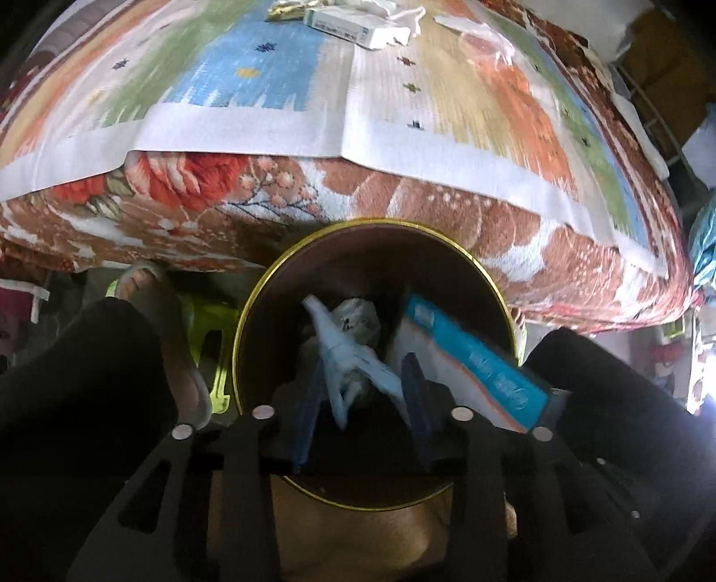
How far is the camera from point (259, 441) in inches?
2.55

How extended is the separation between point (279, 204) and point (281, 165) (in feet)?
0.117

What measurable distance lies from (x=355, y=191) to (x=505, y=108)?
0.225 m

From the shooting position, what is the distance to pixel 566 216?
21.9 cm

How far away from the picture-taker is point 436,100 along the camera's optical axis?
19.3 cm

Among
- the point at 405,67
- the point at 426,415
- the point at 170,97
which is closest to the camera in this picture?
the point at 426,415

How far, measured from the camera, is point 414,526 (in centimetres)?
22.3

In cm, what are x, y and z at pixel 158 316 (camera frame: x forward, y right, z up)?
(32.8, -30.4, -3.0)

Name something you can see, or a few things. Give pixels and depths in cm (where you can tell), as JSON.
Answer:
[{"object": "face mask", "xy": [353, 358]}, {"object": "fuzzy cloth blanket", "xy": [402, 201], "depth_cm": 20.1}, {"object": "shiny metal bin", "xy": [250, 323], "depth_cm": 18.6}]

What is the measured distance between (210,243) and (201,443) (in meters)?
0.237

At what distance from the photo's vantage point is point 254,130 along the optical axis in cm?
15.3

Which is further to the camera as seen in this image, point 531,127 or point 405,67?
point 531,127

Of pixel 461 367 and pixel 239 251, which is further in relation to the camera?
pixel 239 251

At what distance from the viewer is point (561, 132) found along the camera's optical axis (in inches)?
10.78

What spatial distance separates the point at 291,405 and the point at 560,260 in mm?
304

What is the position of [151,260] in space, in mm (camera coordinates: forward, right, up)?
(355, -349, 60)

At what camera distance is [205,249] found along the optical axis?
268 mm

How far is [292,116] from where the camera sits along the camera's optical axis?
0.160 meters
